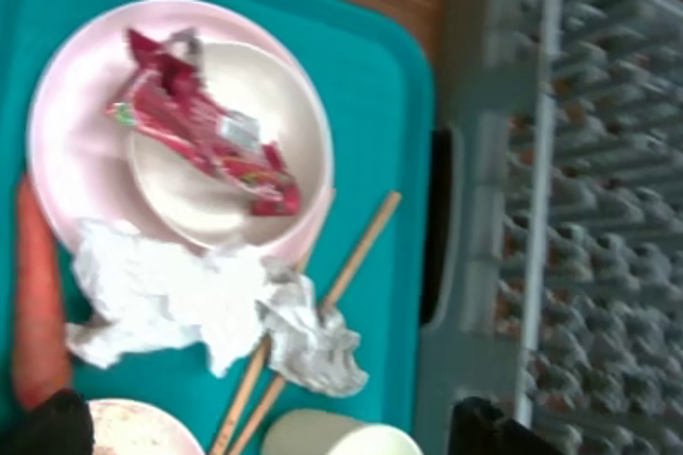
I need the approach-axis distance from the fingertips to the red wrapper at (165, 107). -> 20.1 cm
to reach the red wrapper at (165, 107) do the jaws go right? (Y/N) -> N
